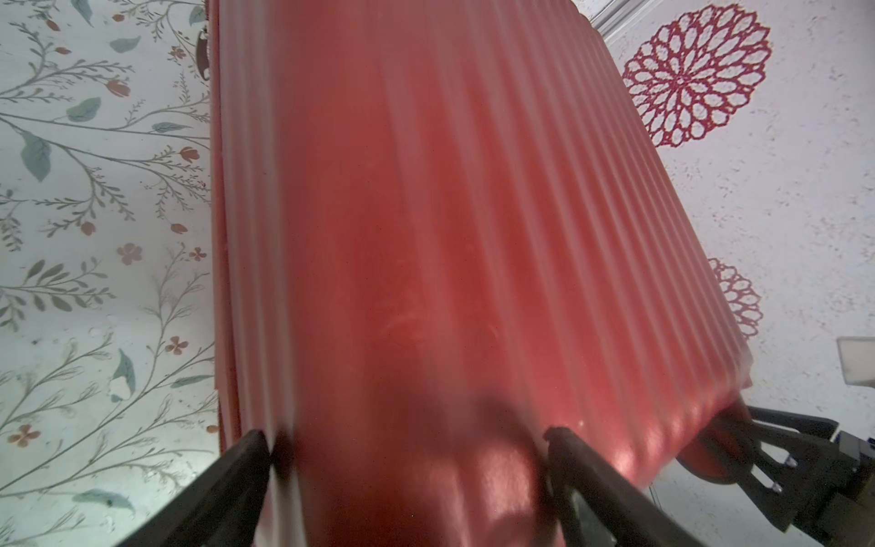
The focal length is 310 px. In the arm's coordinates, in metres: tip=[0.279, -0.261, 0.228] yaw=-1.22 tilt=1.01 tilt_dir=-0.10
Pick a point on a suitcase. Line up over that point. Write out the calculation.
Suitcase: pixel (426, 237)
Where the gripper would land: (417, 444)
Gap right in the image ~ -0.010 m (as if seen from straight overhead; perspective puts the point's pixel right of the landing spot)
Gap up in the image ~ 0.056 m
Image right, in the arm's axes = (cos(yaw), sin(yaw)) = (cos(-1.22), sin(-1.22)) = (0.344, -0.939)
Image up, in the arm's axes = (-sin(yaw), cos(yaw)) = (0.939, 0.344)
Move = gap right * image right + gap up * image up = -0.010 * (0.344, -0.939) + 0.056 * (0.939, 0.344) = (0.049, 0.029) m
Target = tip + move = (0.279, -0.261) + (0.049, 0.029) = (0.328, -0.232) m
Length of the move = sqrt(0.049**2 + 0.029**2) = 0.057 m
Lined up before the move (within 0.02 m)? 0.057 >= 0.02, so no
